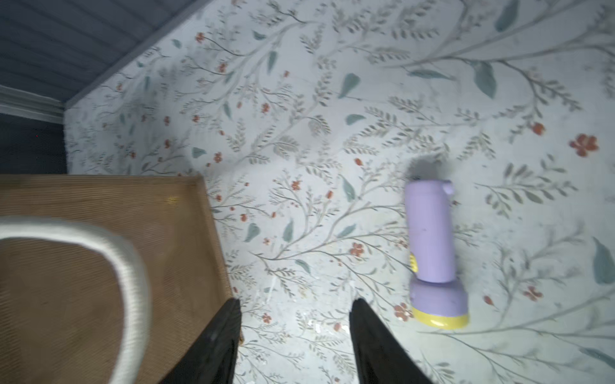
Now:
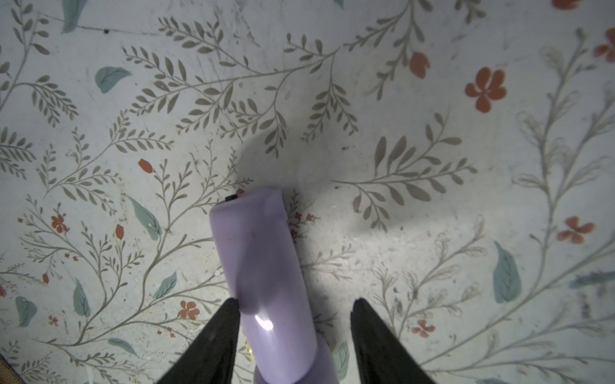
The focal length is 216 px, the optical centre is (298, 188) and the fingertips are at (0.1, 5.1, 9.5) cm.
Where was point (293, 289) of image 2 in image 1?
[447, 231]
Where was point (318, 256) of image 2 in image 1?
[455, 227]
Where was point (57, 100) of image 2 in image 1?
[321, 126]
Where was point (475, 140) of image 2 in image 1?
[576, 172]
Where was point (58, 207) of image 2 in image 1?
[299, 176]
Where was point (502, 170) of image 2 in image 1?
[597, 191]
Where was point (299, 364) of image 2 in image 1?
[444, 273]
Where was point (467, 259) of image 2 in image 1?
[570, 246]
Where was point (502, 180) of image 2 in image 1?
[597, 197]
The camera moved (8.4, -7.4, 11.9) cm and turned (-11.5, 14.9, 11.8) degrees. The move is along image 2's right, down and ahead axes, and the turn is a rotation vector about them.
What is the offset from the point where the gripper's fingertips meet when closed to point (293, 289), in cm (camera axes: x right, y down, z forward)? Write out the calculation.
Match in image 1: (447, 231)
Lens distortion: small
Corrected for the turn = (447, 231) rotated by (11.5, -14.9, -11.8) degrees = (375, 163)
Shift in y = 163 - 289 = -126 px
Pixels from centre = 163 - 188 = -25 px
Depth = (focal length * move down - pixels from centre * move ahead) / shift = (216 * (-7.4) - (-25) * 11.9) / (-126) = (-1598.4 - (-297.5)) / (-126) = -1300.9 / (-126) = 10.3 cm
Right of the camera ≈ -0.3 cm
Down from the camera ≈ 4.5 cm
From the fingertips = (right, down, depth) - fingertips = (-0.3, 4.5, 10.3) - (0.1, 5.1, 9.5) = (-0.4, -0.6, 0.8) cm
Would the fingertips close on that exact spot? maybe
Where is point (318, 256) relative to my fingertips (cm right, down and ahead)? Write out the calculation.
Match in image 1: (455, 227)
Lens distortion: small
Corrected for the turn = (455, 227) rotated by (11.5, -14.9, -11.8) degrees = (381, 158)
Shift in y = 158 - 256 = -98 px
Pixels from centre = 158 - 188 = -30 px
Depth = (focal length * move down - pixels from centre * move ahead) / shift = (216 * (-7.4) - (-30) * 11.9) / (-98) = (-1598.4 - (-357)) / (-98) = -1241.4 / (-98) = 12.7 cm
Right of the camera ≈ 1.1 cm
Down from the camera ≈ 3.7 cm
From the fingertips = (right, down, depth) - fingertips = (1.1, 3.7, 12.7) - (0.1, 5.1, 9.5) = (1.0, -1.4, 3.2) cm
Would the fingertips close on that exact spot? no
